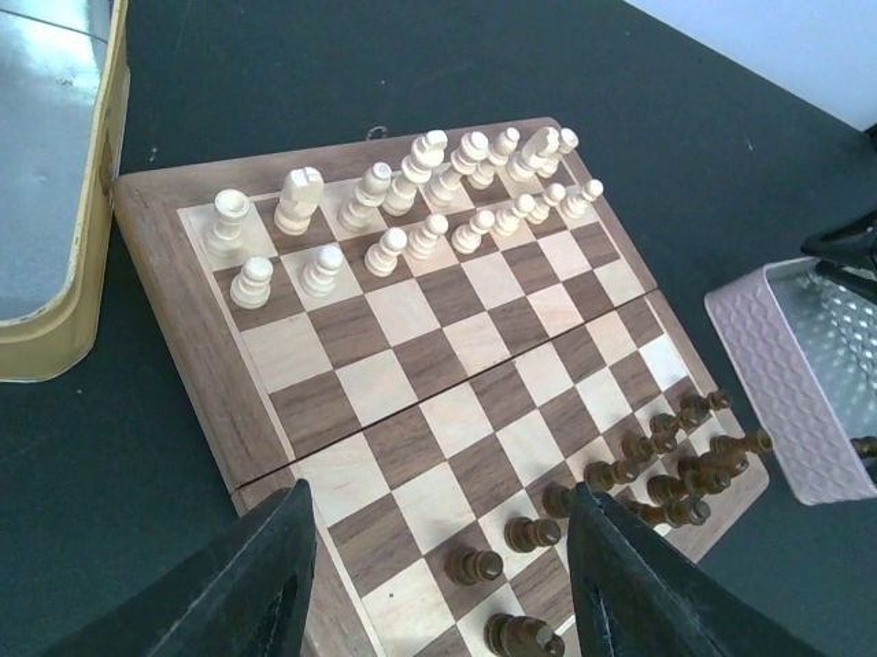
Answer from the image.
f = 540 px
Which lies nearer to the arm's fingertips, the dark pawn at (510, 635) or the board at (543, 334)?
The dark pawn

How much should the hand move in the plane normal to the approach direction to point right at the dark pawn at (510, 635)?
Right: 26 mm and down: 125 mm

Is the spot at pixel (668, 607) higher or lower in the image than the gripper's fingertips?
Lower

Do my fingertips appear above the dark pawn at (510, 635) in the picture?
Yes

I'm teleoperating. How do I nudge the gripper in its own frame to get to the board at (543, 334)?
Right: 54 mm, down: 59 mm and forward: 198 mm

